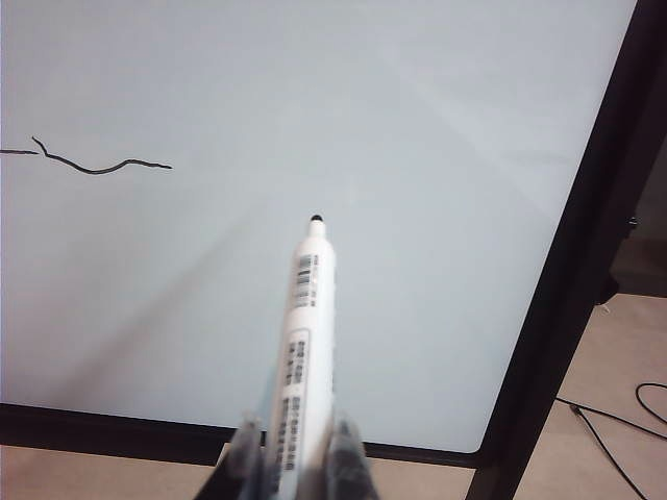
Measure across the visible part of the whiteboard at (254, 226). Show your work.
True span ≈ 37.5 cm
Edges: (7, 226), (557, 226)
Apparent span = 557 − 7 = 550 px
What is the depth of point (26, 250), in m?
0.338
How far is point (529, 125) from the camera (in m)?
0.289
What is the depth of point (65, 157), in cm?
30.8
